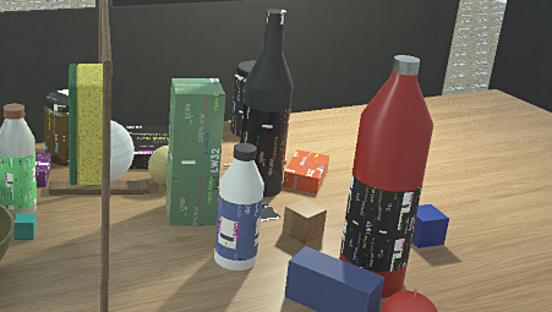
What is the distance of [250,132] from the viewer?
3.824 ft

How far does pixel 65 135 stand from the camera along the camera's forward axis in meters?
1.203

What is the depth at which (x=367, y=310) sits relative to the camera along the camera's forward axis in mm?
902

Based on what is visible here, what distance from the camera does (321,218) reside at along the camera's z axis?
109.3 cm

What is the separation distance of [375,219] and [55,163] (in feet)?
1.920

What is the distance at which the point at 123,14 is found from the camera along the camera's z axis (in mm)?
1480

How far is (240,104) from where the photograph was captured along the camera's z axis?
4.553ft

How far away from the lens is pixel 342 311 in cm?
91.8

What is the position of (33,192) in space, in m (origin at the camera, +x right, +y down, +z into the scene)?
(-0.362, 0.056, 1.062)

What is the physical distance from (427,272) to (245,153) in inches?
12.43

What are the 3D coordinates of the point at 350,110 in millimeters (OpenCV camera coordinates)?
(161, -100, 1624)

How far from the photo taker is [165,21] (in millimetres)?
1537

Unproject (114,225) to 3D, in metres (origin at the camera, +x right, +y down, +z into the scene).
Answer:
(-0.239, 0.104, 1.069)

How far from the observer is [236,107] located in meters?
1.397
